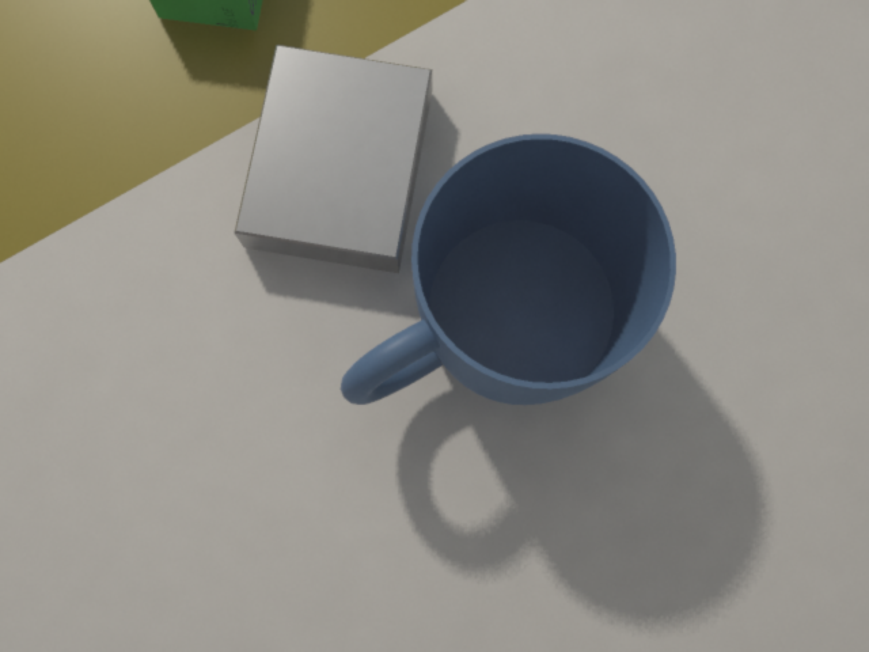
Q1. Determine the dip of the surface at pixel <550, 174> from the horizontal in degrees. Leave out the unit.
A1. 88

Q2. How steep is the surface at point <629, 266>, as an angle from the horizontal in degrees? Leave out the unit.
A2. 86

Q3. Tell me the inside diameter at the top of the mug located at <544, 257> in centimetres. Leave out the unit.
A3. 7.3

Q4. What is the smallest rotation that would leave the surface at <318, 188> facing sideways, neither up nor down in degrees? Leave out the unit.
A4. 90

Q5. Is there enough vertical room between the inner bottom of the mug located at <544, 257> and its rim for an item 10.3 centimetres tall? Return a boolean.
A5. false

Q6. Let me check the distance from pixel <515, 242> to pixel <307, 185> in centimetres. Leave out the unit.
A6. 7.7

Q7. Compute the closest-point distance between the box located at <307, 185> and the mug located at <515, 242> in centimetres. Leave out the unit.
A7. 0.9

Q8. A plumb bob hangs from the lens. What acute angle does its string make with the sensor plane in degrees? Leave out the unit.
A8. 78

